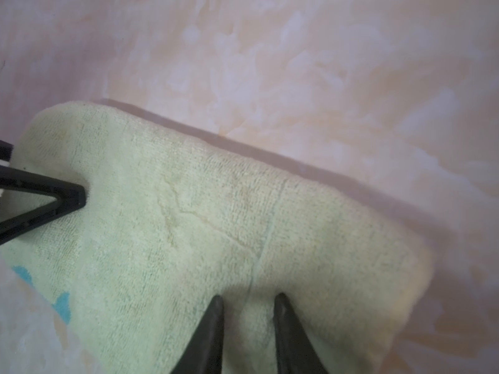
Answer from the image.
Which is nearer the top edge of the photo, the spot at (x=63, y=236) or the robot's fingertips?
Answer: the spot at (x=63, y=236)
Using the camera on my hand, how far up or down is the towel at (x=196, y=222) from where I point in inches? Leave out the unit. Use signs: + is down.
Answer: -0.9
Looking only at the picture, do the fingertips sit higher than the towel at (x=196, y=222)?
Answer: no
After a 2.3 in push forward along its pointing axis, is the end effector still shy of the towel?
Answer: no
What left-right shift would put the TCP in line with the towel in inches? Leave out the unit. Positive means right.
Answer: -1.0
